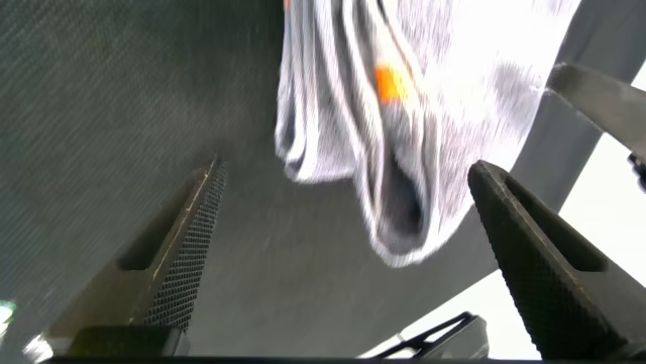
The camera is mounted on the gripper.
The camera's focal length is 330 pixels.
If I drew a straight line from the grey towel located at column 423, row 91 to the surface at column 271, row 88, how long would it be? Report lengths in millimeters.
About 65 mm.
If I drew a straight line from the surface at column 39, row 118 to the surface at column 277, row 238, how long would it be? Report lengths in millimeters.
About 121 mm.
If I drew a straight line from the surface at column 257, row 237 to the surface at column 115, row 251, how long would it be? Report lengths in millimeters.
About 68 mm.
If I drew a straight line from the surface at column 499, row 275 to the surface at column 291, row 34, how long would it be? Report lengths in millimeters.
About 497 mm.
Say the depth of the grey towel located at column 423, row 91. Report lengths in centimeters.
About 13.7 cm.
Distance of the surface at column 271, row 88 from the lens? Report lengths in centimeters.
14.3 cm or so.
